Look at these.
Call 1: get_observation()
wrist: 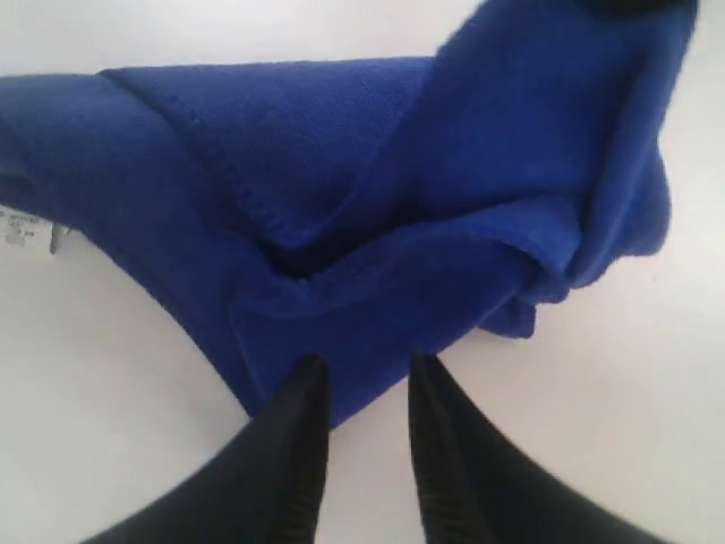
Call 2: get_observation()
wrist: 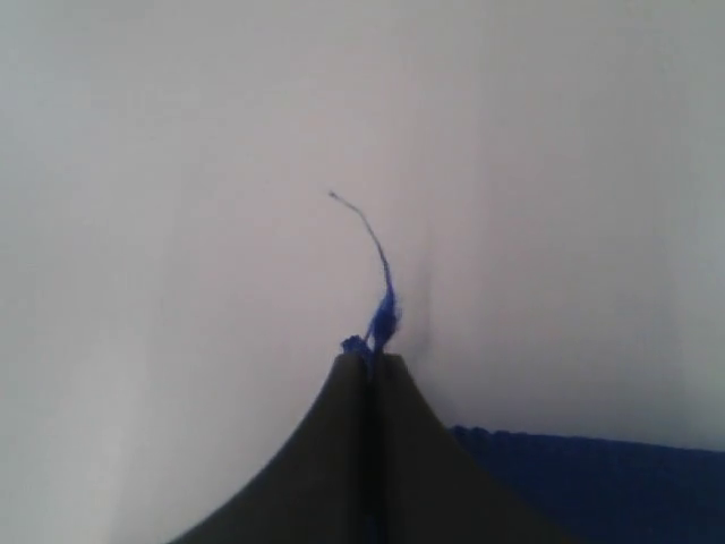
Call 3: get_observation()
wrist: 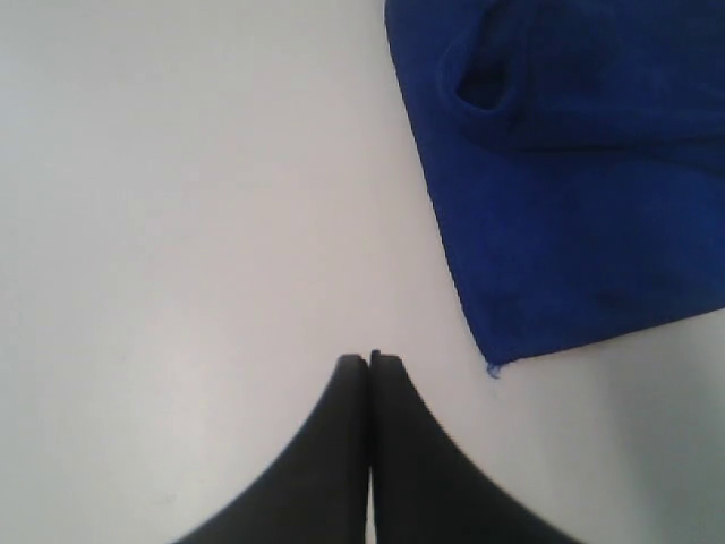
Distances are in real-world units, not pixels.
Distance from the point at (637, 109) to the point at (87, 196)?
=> Around 35.3 cm.
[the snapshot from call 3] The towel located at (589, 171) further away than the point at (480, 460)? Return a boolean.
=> True
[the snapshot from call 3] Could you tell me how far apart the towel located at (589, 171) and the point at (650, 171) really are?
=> That's roughly 3.7 cm.
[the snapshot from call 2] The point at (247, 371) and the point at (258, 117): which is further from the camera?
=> The point at (258, 117) is further away.
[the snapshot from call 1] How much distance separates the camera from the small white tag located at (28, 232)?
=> Looks like 19.8 cm.
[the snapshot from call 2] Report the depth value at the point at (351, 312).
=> Its depth is about 15.8 cm.
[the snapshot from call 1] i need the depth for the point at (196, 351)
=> Its depth is about 19.8 cm.
